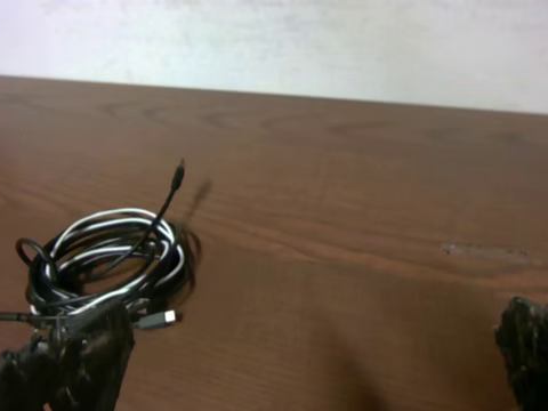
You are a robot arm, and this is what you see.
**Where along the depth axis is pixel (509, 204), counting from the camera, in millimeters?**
355 millimeters.

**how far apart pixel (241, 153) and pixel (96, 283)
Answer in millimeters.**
231 millimeters.

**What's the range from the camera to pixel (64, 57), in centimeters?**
75.1 centimeters.

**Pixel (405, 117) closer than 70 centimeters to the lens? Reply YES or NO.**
YES.

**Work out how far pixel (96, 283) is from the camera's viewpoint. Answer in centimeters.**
33.6 centimeters.

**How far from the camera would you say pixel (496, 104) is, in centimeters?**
50.8 centimeters.

